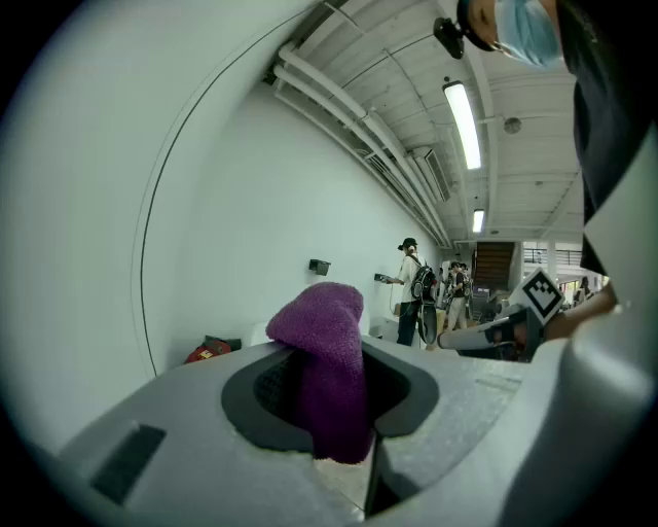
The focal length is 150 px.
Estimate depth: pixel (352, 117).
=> About 51.2 in.
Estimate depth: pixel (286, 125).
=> About 46.6 in.
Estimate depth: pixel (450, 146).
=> About 57.9 in.
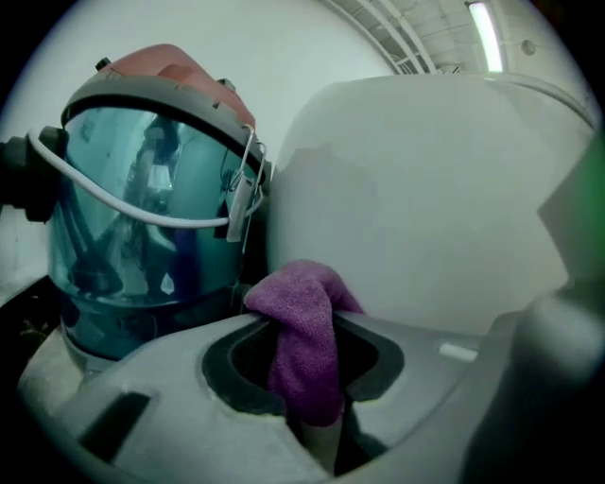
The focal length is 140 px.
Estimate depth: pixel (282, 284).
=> About 3.6 in.
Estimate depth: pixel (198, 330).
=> About 2.5 in.
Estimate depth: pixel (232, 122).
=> About 3.8 in.
